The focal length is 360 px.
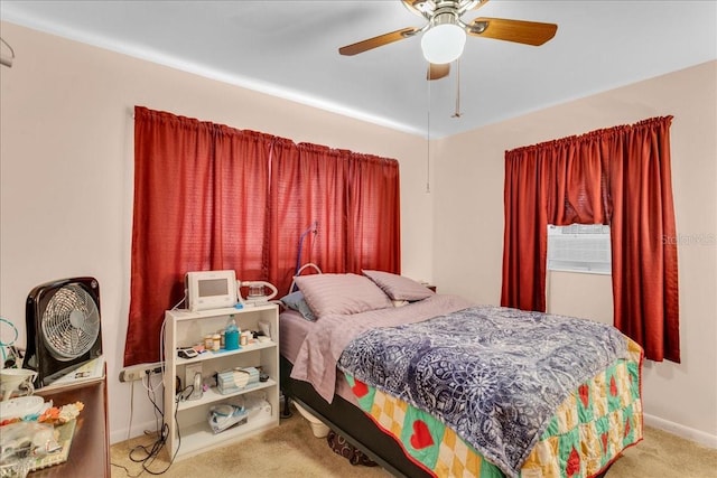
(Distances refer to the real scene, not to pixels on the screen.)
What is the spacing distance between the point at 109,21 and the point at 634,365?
3.61m

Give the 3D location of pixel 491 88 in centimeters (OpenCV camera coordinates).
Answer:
(104, -118, 283)

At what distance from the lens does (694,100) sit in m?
2.42

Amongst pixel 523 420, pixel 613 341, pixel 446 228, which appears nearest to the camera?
pixel 523 420

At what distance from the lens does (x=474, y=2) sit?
1625 millimetres

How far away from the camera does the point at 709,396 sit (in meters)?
2.36

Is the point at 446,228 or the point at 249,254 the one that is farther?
the point at 446,228

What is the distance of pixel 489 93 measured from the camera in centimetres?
291

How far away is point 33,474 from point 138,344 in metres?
1.65

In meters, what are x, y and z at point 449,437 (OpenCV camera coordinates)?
(0.38, 0.82, 1.48)

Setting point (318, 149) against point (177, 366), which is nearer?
point (177, 366)

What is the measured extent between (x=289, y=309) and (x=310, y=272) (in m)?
0.43

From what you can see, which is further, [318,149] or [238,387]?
[318,149]

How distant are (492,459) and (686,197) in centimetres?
237

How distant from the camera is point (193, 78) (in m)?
2.55

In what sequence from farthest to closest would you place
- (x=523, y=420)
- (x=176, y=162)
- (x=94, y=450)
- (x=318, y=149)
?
1. (x=318, y=149)
2. (x=176, y=162)
3. (x=523, y=420)
4. (x=94, y=450)

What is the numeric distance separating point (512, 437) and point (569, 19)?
81.5 inches

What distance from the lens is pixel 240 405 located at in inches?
98.5

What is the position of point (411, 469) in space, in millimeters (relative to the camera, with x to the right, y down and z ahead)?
(251, 1087, 1696)

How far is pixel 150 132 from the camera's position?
2.34 m

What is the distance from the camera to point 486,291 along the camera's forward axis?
11.9 feet

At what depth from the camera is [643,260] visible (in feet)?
8.37

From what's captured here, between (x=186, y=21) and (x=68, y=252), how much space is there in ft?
4.90
